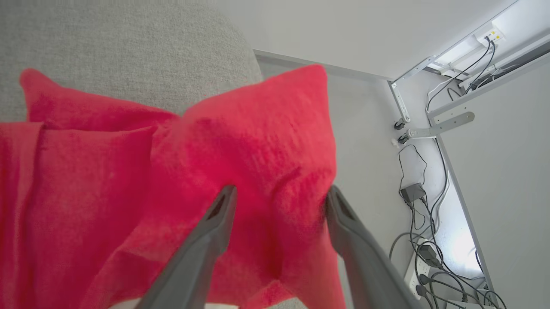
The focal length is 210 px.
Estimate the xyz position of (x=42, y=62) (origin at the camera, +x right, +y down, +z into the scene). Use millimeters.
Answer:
(-206, -80, 179)

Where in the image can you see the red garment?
[241, 141]

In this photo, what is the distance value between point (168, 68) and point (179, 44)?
0.043 m

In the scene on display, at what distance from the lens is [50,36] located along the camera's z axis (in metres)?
0.190

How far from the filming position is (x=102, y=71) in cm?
20.3

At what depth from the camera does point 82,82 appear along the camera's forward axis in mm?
190

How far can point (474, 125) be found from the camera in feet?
2.361

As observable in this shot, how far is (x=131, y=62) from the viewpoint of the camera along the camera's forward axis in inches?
8.74

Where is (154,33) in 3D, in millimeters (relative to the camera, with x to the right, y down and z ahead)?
(-144, -142, 251)

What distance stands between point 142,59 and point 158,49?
0.085 ft

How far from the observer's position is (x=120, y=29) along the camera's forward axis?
9.07 inches

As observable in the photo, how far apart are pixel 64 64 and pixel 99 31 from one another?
0.186ft

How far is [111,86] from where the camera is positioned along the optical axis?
203 millimetres

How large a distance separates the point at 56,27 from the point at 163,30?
0.103 meters

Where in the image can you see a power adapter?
[412, 193]

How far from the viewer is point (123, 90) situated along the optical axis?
0.680 ft
